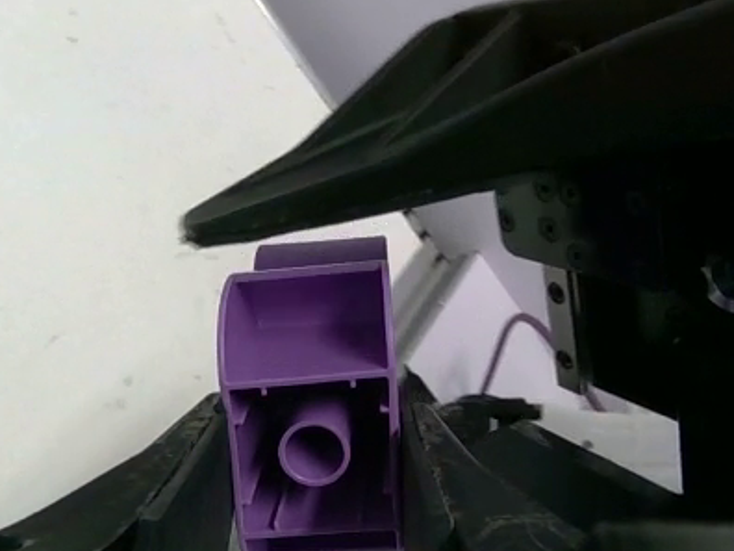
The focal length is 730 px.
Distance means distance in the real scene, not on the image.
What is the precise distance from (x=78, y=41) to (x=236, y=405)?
0.443 meters

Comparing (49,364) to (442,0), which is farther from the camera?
(442,0)

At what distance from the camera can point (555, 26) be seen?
0.476ft

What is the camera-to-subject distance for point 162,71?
0.544m

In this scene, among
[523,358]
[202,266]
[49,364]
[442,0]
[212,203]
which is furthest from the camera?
[523,358]

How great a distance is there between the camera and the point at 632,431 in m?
0.443

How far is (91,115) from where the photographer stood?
489mm

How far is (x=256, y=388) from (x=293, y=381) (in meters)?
0.013

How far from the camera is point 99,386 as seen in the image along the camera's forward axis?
0.434 meters

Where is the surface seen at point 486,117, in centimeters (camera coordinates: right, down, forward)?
(1.9, -2.5, 12.1)

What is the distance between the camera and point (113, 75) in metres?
0.512

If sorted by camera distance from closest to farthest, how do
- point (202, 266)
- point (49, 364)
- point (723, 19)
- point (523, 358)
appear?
point (723, 19), point (49, 364), point (202, 266), point (523, 358)

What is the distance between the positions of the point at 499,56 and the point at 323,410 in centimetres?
7.8

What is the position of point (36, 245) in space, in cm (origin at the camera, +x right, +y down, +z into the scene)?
(-19.9, -1.8, 43.3)

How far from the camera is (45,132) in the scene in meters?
0.461

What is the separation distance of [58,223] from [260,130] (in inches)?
7.98

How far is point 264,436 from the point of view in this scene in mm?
144

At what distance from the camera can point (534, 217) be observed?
0.178 metres

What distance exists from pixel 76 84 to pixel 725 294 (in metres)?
0.448

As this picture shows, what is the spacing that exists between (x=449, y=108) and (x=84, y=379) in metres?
0.353

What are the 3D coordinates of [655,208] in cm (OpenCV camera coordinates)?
(5.7, -1.3, 14.7)

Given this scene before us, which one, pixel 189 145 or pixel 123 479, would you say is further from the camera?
pixel 189 145

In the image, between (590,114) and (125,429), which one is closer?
(590,114)
